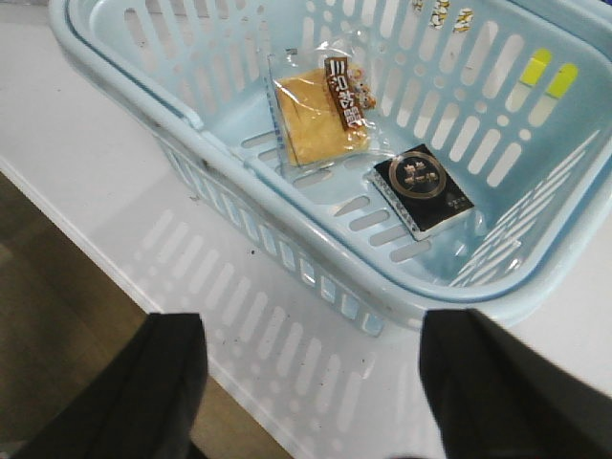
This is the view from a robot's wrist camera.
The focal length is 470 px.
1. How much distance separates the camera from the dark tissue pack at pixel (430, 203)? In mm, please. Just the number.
390
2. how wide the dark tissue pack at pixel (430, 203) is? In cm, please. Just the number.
7.4
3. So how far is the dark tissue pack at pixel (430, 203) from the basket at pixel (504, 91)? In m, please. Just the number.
0.101
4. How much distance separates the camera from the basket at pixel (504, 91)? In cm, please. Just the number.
33.9
